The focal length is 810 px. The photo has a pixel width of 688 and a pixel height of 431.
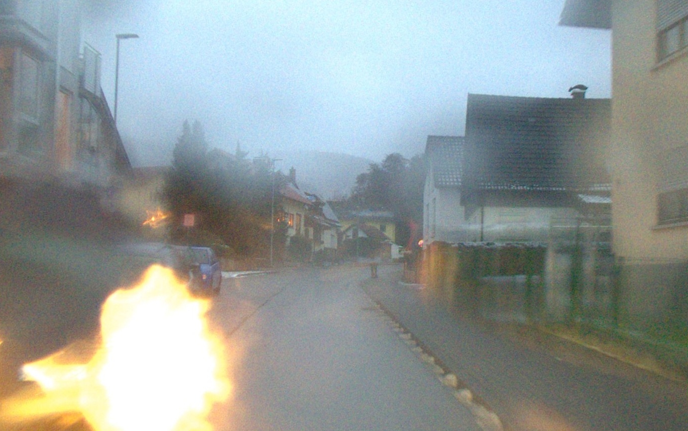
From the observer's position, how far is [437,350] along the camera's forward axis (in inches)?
437

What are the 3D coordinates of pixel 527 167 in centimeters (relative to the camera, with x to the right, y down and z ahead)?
(878, -218, 3867)

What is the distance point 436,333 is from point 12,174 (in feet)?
35.3

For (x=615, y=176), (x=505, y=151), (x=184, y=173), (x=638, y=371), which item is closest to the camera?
(x=638, y=371)

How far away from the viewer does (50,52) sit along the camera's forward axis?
776 inches

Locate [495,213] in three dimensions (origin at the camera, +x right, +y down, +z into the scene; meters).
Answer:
(7.18, -0.07, 38.16)

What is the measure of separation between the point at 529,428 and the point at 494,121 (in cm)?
3577

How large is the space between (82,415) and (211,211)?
45443 mm

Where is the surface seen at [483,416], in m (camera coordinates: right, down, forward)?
(1.26, 1.72, 7.20)

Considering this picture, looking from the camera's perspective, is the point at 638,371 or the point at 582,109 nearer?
the point at 638,371

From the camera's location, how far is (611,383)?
8.29 meters

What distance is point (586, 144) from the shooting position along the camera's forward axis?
131 feet

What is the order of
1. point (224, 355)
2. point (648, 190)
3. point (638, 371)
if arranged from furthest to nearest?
point (648, 190) > point (224, 355) > point (638, 371)

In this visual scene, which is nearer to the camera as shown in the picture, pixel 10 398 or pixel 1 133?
pixel 10 398

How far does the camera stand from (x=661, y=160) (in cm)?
1484

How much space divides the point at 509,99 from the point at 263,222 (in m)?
27.2

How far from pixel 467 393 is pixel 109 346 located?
3.49 m

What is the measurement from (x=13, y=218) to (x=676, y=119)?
14919mm

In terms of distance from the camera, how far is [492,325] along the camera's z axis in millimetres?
14382

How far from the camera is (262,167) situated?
66.4 meters

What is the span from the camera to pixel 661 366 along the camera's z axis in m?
9.05

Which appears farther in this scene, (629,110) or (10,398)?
(629,110)

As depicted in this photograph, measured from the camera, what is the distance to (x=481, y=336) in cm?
1268
